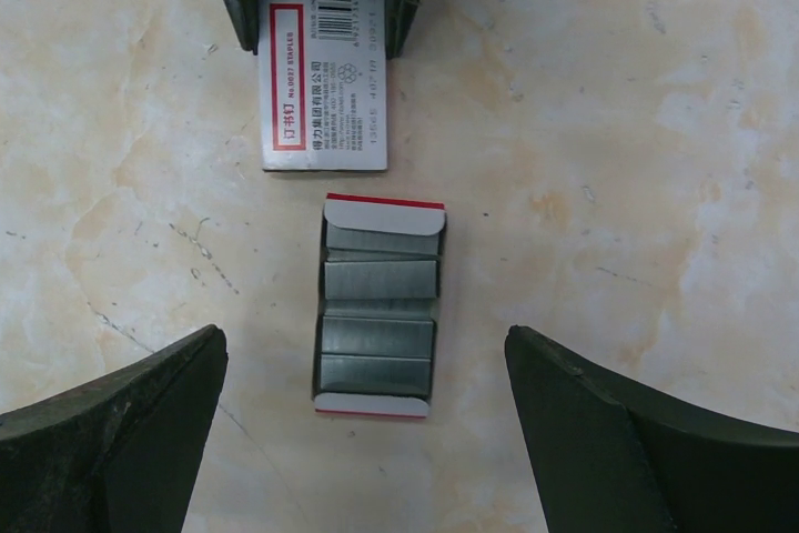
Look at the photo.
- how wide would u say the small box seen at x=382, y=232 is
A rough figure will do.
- The span of the small box seen at x=382, y=232 from edge to edge is 4 cm.
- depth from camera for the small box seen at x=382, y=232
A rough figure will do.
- In this image, the depth of the small box seen at x=382, y=232 is roughly 15 cm.
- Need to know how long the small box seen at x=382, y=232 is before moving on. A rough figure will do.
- Measured end to end, the small box seen at x=382, y=232 is approximately 7 cm.
